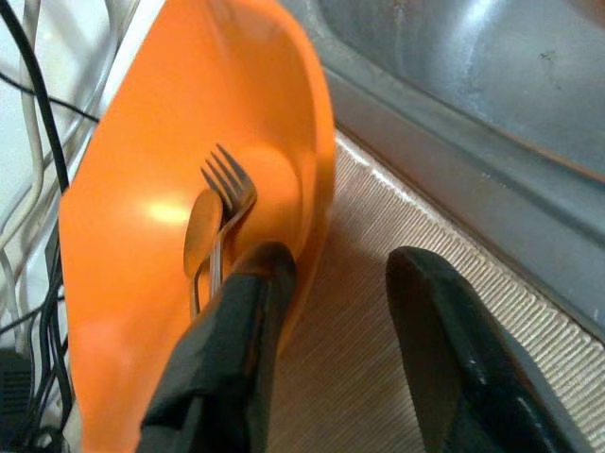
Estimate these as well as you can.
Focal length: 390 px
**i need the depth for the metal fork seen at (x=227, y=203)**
Maybe 176 millimeters.

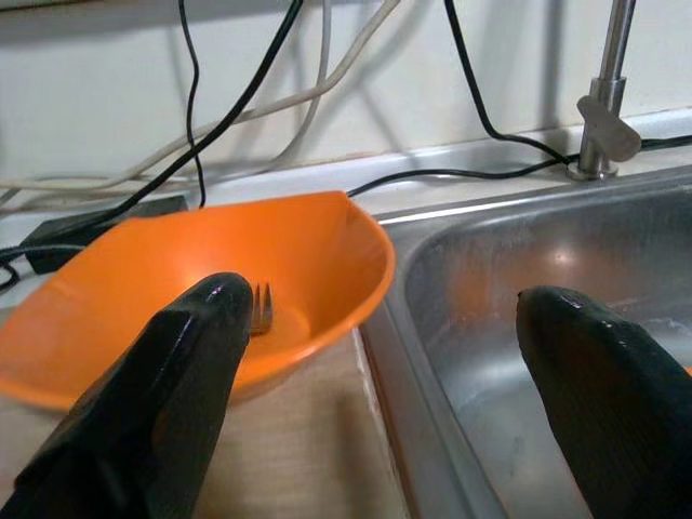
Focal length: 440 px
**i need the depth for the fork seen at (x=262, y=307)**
Maybe 280 millimeters.

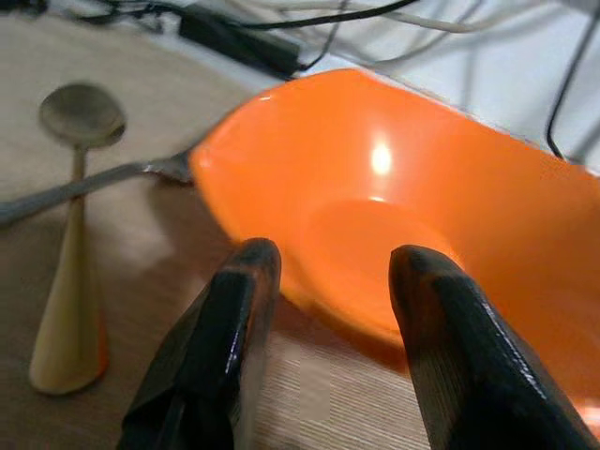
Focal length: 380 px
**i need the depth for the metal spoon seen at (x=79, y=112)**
Maybe 213 millimeters.

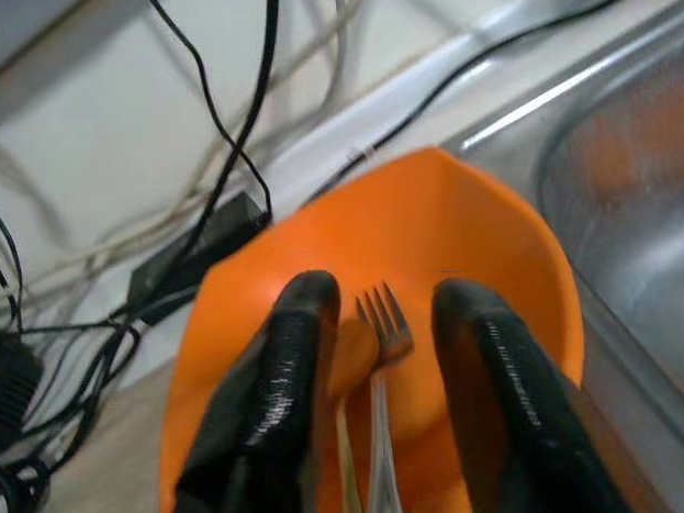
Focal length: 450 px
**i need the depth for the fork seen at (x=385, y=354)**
Maybe 226 millimeters.

